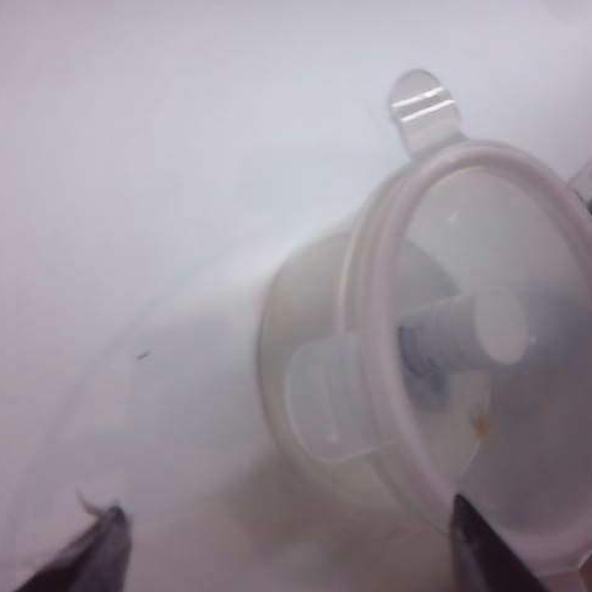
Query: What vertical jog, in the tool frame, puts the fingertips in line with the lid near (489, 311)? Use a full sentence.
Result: For the arm to point straight at the lid near (489, 311), its up/down shift in the gripper's own frame is 3.3 cm down.
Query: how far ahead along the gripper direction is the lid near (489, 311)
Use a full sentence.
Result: The approach-axis offset between the TCP and the lid near (489, 311) is 12.6 cm.
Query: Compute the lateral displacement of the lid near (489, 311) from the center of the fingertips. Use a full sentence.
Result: The off-center distance of the lid near (489, 311) from the gripper centerline is 6.6 cm right.
